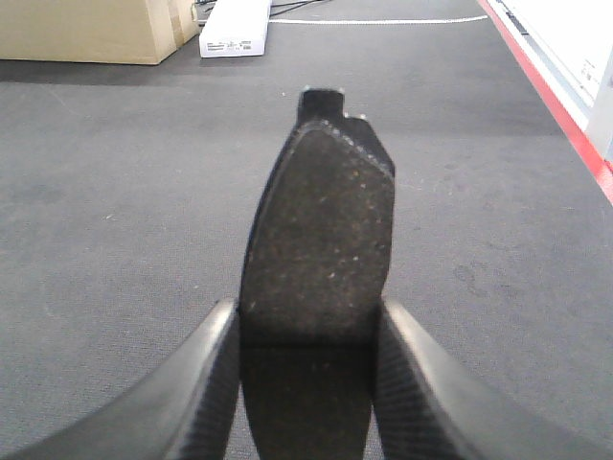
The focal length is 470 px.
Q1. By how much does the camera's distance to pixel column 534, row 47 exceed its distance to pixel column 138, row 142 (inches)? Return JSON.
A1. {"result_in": 10.1}

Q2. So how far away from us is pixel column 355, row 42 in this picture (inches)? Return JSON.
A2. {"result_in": 43.7}

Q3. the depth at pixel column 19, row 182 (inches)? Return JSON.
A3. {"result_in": 26.0}

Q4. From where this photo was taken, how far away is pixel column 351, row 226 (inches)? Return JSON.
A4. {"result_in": 4.3}

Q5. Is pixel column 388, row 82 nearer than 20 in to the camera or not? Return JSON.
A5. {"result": false}

